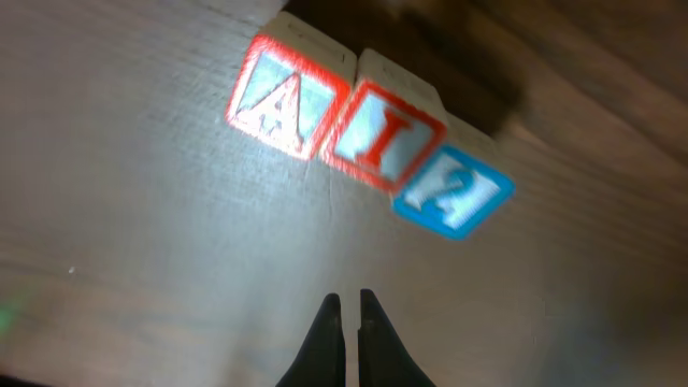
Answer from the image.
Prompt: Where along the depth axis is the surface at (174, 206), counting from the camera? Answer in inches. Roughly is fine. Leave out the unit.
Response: 7

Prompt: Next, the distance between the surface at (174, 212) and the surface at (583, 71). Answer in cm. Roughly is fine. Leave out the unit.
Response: 18

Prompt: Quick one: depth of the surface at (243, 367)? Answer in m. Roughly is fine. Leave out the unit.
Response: 0.26

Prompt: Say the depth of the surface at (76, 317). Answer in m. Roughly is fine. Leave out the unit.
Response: 0.24

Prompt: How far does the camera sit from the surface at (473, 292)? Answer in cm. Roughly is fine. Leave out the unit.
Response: 19

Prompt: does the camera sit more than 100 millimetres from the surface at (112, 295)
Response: Yep.

